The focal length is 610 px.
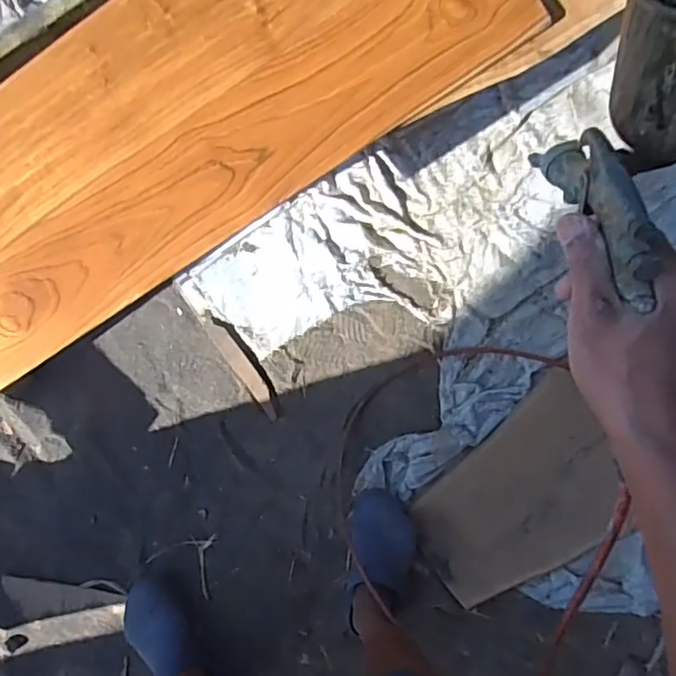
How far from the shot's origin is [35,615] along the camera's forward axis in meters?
1.06

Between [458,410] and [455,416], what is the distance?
11 mm

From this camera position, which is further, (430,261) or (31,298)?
(430,261)

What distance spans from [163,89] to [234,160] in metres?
0.10

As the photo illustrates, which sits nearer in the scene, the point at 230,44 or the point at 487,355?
the point at 230,44

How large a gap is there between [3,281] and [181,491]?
57.4 centimetres

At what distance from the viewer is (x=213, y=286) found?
40.70 inches

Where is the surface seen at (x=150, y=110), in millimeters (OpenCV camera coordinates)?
(-186, -221, 586)

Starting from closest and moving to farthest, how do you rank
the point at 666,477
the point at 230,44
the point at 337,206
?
the point at 666,477 → the point at 230,44 → the point at 337,206

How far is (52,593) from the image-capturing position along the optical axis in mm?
1064

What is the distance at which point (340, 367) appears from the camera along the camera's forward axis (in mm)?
1047

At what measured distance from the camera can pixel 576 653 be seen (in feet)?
3.58

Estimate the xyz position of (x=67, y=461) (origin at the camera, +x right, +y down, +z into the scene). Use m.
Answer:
(-0.505, 0.231, 1.059)

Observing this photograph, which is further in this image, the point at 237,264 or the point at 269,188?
the point at 237,264

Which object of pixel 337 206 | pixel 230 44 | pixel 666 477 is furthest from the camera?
pixel 337 206

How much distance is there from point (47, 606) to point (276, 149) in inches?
38.26

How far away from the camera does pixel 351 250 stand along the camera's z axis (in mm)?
1027

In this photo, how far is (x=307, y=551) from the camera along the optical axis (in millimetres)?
1057

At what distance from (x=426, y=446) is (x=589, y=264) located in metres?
0.68

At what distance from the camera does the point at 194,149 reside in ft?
1.92

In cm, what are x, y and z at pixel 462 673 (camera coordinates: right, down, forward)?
(21.3, 59.2, 106.3)

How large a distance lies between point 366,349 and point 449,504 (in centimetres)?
30.6

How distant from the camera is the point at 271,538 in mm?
1061
